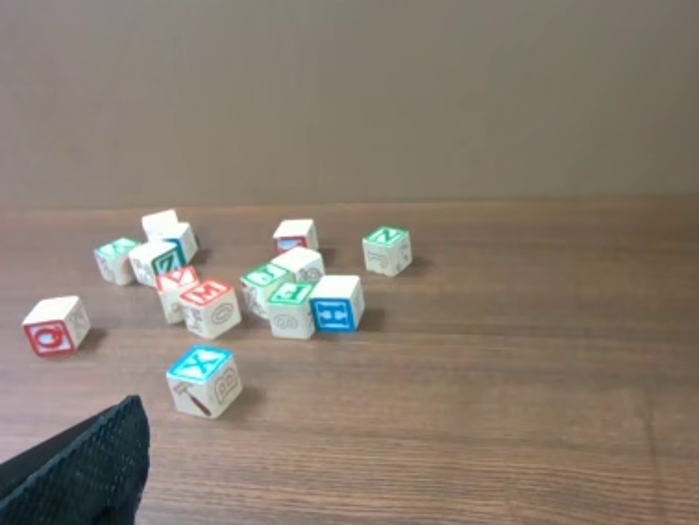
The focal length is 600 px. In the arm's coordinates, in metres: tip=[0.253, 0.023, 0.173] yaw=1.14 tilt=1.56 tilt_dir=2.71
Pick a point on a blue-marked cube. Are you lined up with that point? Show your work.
Blue-marked cube: pixel (339, 302)
Spot straight below the gripper: below the picture
Offset right in the picture ≈ -0.084 m
Offset up in the picture ≈ 0.288 m
Picture right, in the arm's axes = (cos(yaw), sin(yaw)) = (cos(1.14), sin(1.14)) = (0.418, 0.909)
Picture up, in the arm's axes = (-sin(yaw), cos(yaw)) = (-0.909, 0.418)
Move = offset right × picture right + offset up × picture up = -0.084 × (0.418, 0.909) + 0.288 × (-0.909, 0.418) = (-0.297, 0.044) m
New position = tip + move = (0.253, 0.023) + (-0.297, 0.044) = (-0.044, 0.067) m
Distance to move = √((-0.297)² + 0.044²) = 0.300 m
Lined up (within 0.02 m)? 0.300 ≥ 0.02, so no
